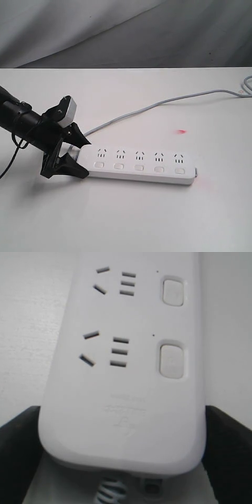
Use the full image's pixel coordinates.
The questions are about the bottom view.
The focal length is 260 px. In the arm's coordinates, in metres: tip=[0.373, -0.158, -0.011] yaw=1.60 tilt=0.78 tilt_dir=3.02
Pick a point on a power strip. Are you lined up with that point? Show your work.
Power strip: pixel (122, 384)
Where the gripper would land, going straight down: (124, 435)
Error right in the picture ≈ -0.003 m
Error up in the picture ≈ 0.018 m
Picture right, in the arm's axes = (cos(yaw), sin(yaw)) = (cos(1.60), sin(1.60)) = (-0.029, 1.000)
Picture up, in the arm's axes = (-sin(yaw), cos(yaw)) = (-1.000, -0.029)
Move = error right × picture right + error up × picture up = -0.003 × (-0.029, 1.000) + 0.018 × (-1.000, -0.029) = (-0.018, -0.004) m
Target = tip + move = (0.373, -0.158) + (-0.018, -0.004) = (0.355, -0.162) m
Length of the move = √((-0.018)² + (-0.004)²) = 0.018 m
Lined up (within 0.02 m)? 0.018 < 0.02, so yes
